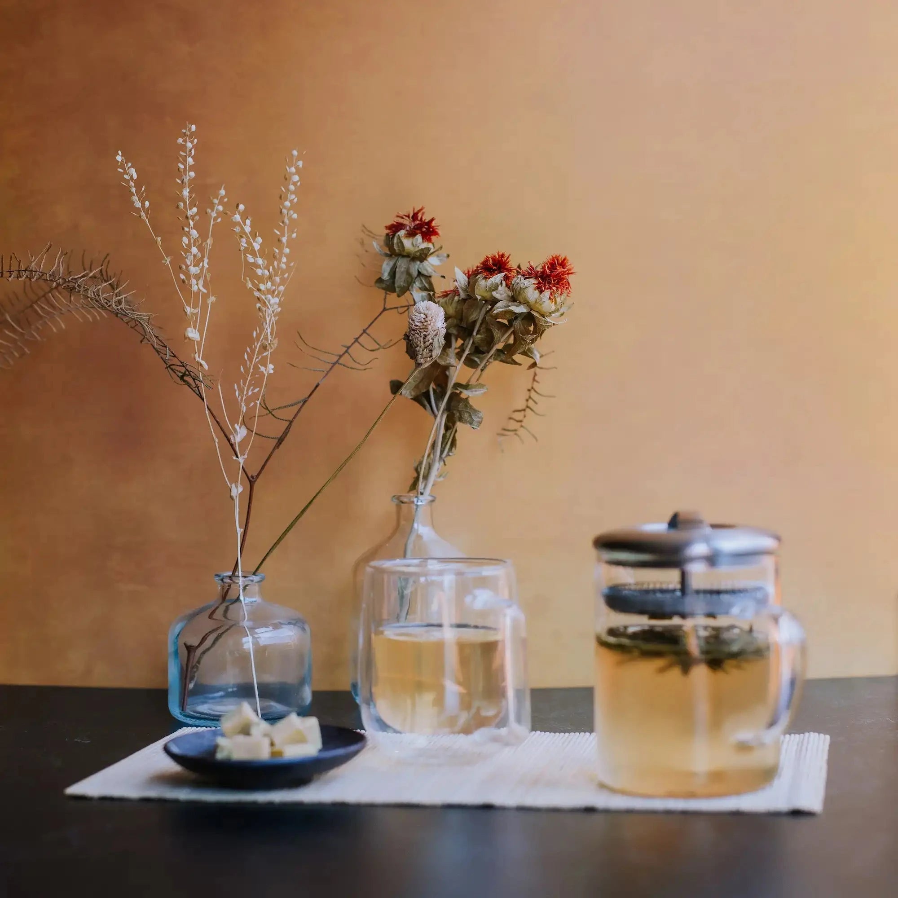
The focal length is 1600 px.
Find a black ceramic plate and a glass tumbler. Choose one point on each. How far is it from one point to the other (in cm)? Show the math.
Black ceramic plate: at (263, 769), depth ≈ 84.3 cm
Glass tumbler: at (442, 652), depth ≈ 86.5 cm
Offset across the image ≈ 11.1 cm
Depth offset = 86.5 - 84.3 = 2.2 cm
Straight-line distance = sqrt(offset across the image^2 + depth offset^2) = sqrt(11.1^2 + 2.2^2) = 11.3 cm
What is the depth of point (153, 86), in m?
1.240
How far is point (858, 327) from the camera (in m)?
1.191
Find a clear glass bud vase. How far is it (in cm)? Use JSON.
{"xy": [398, 547], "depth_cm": 113.3}
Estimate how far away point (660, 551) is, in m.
0.820
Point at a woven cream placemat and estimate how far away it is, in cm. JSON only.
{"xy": [464, 781], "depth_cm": 86.8}
